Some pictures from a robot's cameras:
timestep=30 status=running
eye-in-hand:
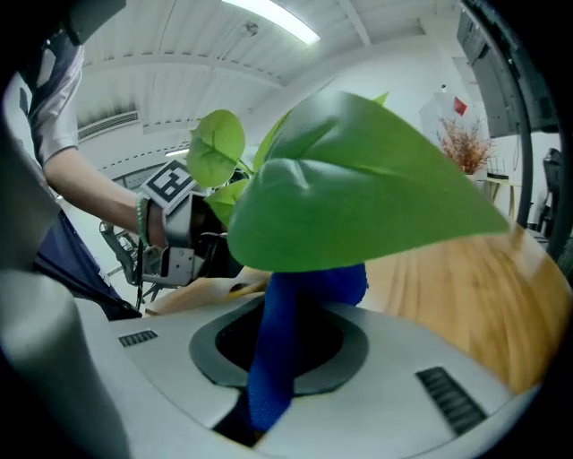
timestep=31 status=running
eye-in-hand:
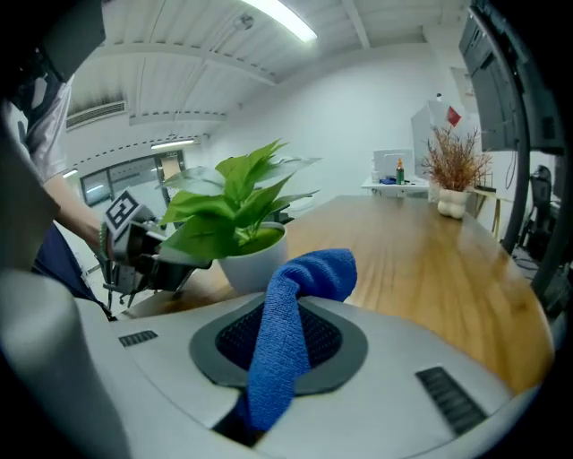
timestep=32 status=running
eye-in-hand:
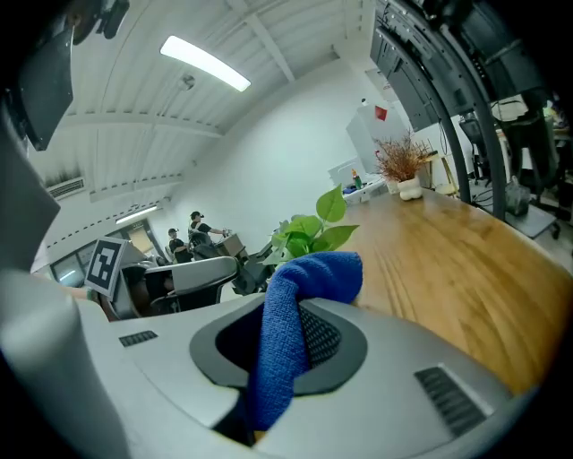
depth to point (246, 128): 2008 millimeters.
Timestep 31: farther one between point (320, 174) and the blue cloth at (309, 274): Point (320, 174).
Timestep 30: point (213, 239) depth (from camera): 162 millimeters.
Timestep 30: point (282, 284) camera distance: 94 millimeters.
